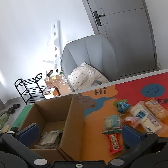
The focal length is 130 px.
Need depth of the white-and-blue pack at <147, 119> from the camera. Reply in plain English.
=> By my estimate, the white-and-blue pack at <147, 119> is 30.5cm from the camera.
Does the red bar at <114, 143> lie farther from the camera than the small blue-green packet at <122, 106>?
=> No.
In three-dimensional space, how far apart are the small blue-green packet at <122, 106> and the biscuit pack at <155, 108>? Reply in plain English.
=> The 3D distance between the small blue-green packet at <122, 106> and the biscuit pack at <155, 108> comes to 10.5cm.
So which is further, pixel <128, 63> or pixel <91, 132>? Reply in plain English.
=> Comparing how far pixel <128, 63> and pixel <91, 132> are from the camera, the farther is pixel <128, 63>.
